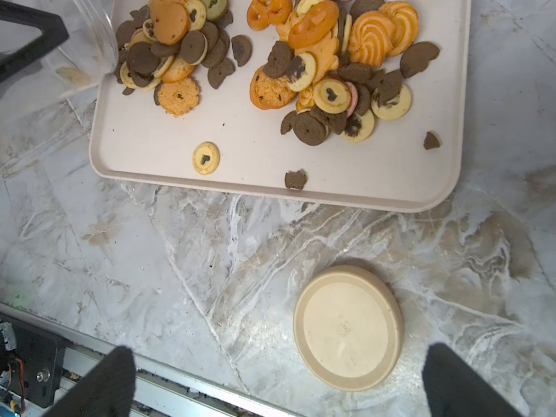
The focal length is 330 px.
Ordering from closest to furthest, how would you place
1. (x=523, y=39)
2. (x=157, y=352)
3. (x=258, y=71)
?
(x=523, y=39) → (x=258, y=71) → (x=157, y=352)

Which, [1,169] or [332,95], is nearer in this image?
[332,95]

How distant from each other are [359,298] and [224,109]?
0.677ft

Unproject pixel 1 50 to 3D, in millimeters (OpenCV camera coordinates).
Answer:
(-170, -91, 193)

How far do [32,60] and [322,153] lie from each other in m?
0.21

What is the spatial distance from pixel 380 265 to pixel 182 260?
191 mm

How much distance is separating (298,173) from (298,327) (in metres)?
0.12

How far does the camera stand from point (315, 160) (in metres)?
0.28

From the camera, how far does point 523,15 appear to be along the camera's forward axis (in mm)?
227

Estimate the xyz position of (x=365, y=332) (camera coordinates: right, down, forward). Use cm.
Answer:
(6.5, 8.4, 24.8)

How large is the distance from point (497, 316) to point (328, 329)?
118 millimetres

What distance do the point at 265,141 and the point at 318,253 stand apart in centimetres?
10.7

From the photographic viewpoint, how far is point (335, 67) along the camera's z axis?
249mm

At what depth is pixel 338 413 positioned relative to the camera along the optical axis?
0.27 metres

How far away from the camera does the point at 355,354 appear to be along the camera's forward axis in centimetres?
25.1

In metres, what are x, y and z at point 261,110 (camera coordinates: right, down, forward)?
(-0.015, -0.088, 0.304)

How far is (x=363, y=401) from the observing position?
0.865 feet

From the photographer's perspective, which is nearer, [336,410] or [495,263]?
[495,263]

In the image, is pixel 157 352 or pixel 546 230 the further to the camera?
pixel 157 352

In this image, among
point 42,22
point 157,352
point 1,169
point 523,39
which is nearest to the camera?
point 42,22

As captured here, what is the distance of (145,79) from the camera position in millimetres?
340

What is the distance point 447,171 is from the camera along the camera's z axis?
242mm

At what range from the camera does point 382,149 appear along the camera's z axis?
26.1 centimetres
